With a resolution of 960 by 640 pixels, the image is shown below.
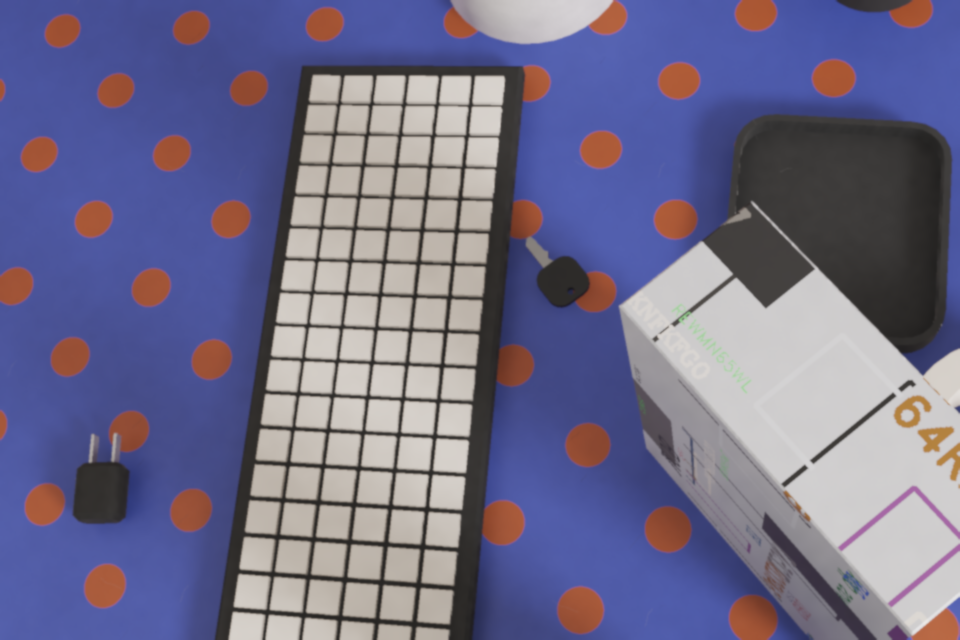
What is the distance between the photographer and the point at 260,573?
0.69 metres

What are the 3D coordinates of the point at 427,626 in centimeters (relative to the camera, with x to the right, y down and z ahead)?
(-2.6, 15.1, 66.4)

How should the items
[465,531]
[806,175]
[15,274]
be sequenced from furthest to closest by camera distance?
[15,274] → [806,175] → [465,531]

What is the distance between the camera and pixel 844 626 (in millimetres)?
534

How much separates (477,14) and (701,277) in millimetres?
334

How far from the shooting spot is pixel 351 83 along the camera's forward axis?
0.77 metres

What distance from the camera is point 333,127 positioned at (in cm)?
76.2

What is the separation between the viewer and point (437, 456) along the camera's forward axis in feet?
2.26

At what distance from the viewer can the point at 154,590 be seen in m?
0.71

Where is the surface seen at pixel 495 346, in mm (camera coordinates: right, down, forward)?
(8, 14, 707)

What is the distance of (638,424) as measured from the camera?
2.278 ft

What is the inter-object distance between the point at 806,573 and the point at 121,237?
17.48 inches

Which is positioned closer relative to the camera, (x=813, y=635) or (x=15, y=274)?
(x=813, y=635)

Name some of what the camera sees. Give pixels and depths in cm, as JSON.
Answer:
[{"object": "box", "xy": [799, 433], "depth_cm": 45.8}, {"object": "tray", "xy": [858, 210], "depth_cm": 70.9}]

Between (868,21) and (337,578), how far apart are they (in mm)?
418

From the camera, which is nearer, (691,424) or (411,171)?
(691,424)

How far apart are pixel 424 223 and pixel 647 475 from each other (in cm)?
18.2

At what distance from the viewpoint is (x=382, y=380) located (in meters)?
0.71
